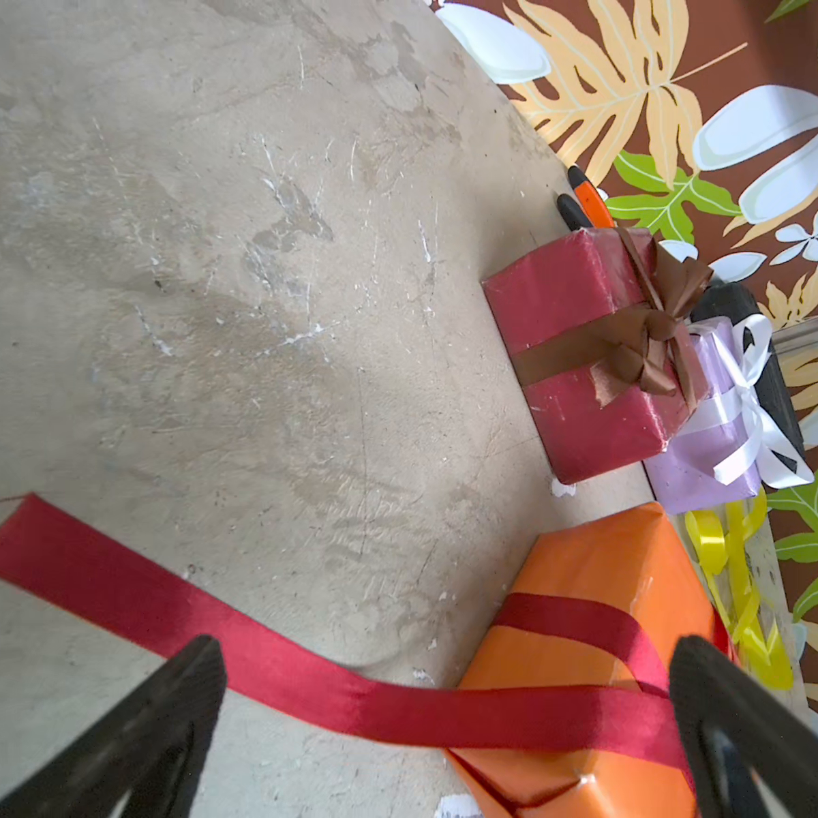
Q1. Suppose the lens faces south horizontally: is the lilac box near x=686, y=489 more to the east or west of the image centre? Return JSON.
A1. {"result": "west"}

Q2. In image coordinates where x increases rightward, what sign, negative or positive, does the horizontal displacement from the tied brown bow near x=623, y=345 to the red ribbon near x=46, y=552 have? Return JSON.
A2. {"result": "negative"}

Q3. Rotate the picture 90 degrees anticlockwise: which edge, bottom or top, is the red ribbon near x=46, y=552 now closer to? Return JSON.
A3. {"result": "bottom"}

Q4. Does the tied brown bow near x=623, y=345 fail to be farther from the lens than the tied white bow near x=723, y=407? Return JSON.
A4. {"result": "yes"}

